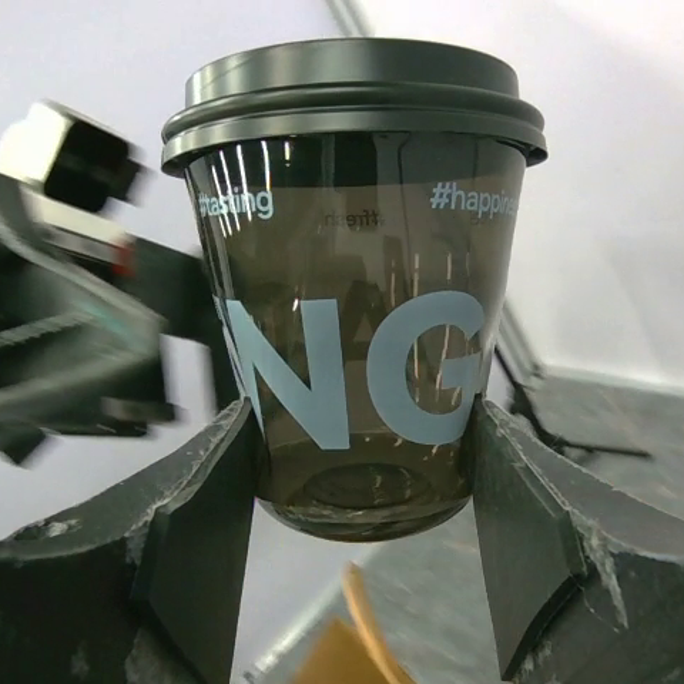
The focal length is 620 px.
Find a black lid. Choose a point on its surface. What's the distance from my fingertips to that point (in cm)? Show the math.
Where the fingertips would meet: pixel (365, 413), depth ≈ 15.0 cm
Black lid: pixel (342, 84), depth ≈ 10.7 cm
Ahead = object depth - fingertip depth = 10.7 - 15.0 = -4.3 cm
Right of the fingertips ≈ -0.3 cm
Down from the fingertips ≈ -6.2 cm
Distance = √(ahead² + right² + down²) = √((-4.3)² + (-0.3)² + (-6.2)²) = 7.6 cm
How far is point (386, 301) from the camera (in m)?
0.12
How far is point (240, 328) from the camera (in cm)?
13.0
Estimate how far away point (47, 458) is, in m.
0.71
